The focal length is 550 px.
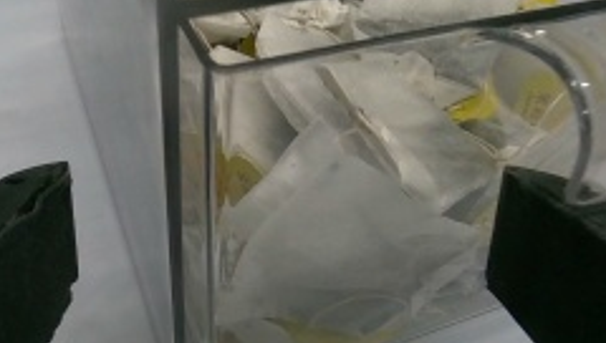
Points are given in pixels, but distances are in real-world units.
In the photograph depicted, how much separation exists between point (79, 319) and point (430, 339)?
3.90 inches

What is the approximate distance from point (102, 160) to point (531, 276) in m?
0.144

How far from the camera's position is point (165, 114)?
6.6 centimetres

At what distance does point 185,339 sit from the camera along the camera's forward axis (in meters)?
0.105

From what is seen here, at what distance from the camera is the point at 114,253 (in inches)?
6.44

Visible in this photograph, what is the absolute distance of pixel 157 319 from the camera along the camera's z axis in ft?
0.480

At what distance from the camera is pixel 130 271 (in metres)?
0.160

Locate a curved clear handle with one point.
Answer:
[569,99]

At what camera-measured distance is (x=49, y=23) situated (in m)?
0.247

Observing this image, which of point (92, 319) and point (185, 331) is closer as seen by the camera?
point (185, 331)

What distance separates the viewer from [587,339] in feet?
0.267

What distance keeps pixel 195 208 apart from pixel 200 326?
1.35 inches

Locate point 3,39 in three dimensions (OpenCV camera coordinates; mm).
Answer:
(-137, -61, 234)

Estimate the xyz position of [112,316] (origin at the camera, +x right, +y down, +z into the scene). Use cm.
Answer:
(-5.4, 4.1, 14.9)

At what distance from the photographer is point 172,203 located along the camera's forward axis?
76 mm

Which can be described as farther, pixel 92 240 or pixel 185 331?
pixel 92 240

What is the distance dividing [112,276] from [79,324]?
0.017 metres
